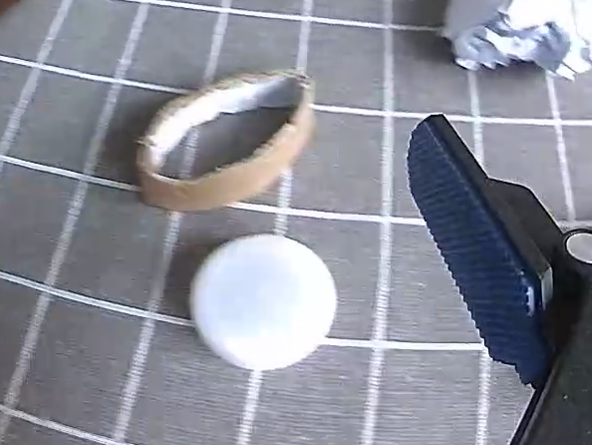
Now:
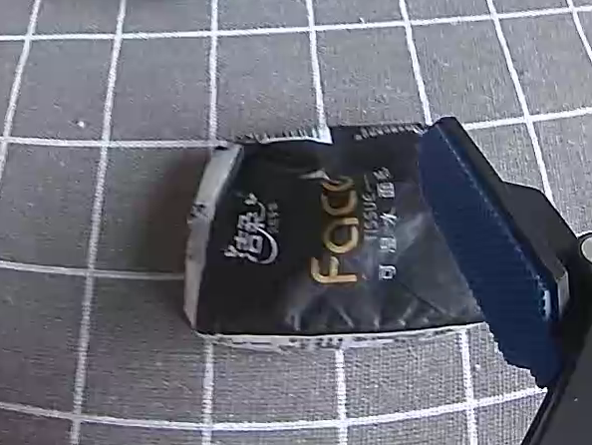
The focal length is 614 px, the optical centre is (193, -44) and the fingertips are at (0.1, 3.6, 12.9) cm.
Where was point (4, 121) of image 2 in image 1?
[381, 200]
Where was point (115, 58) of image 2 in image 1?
[477, 140]
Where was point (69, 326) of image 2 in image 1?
[469, 398]
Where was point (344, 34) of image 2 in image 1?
out of view
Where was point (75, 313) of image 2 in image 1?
[474, 386]
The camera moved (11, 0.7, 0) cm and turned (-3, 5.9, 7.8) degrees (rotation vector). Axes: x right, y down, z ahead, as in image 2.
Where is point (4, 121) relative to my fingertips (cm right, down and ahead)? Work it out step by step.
Match in image 1: (381, 200)
Lens distortion: too large to triangulate
Depth by eye ≈ 18.5 cm
Right of the camera ≈ -6.1 cm
Down from the camera ≈ 5.3 cm
Offset = (right, down, depth) - fingertips = (-6.1, 5.3, 18.5) - (0.1, 3.6, 12.9) = (-6.2, 1.7, 5.6) cm
Between the fingers? no
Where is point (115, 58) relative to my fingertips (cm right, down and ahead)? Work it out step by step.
Match in image 1: (477, 140)
Lens distortion: too large to triangulate
Depth by eye ≈ 19.9 cm
Right of the camera = (x - centre x) · depth / focal length = (115 - 193) · 19.9 / 614 = -2.5 cm
Down from the camera = (y - centre y) · depth / focal length = (58 - (-44)) · 19.9 / 614 = 3.3 cm
Offset = (right, down, depth) - fingertips = (-2.5, 3.3, 19.9) - (0.1, 3.6, 12.9) = (-2.6, -0.3, 7.0) cm
Between the fingers? no
